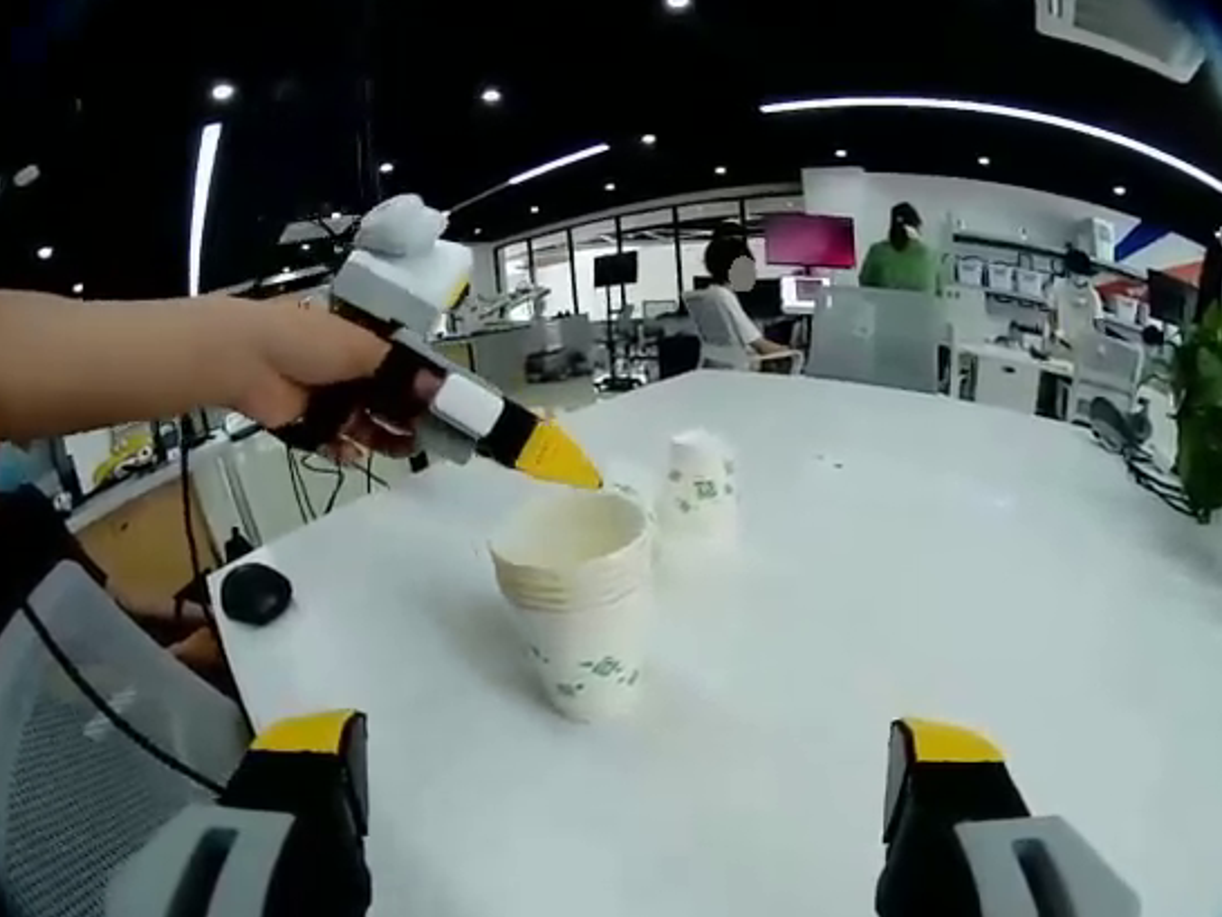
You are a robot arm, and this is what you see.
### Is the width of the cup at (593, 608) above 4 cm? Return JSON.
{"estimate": true}

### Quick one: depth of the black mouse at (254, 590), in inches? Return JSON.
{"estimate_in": 12.8}

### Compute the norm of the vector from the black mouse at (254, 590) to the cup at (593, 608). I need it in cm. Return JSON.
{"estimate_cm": 34.9}

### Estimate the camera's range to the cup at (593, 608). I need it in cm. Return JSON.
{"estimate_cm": 19.2}

